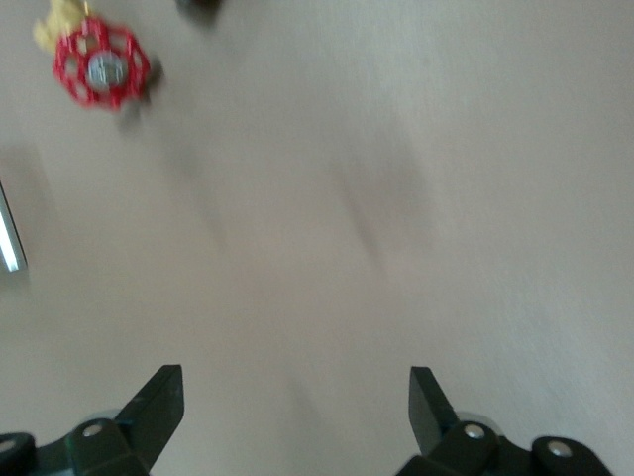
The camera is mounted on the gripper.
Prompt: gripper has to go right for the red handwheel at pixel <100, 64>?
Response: no

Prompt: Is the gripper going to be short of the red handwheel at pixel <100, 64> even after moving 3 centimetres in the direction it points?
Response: yes

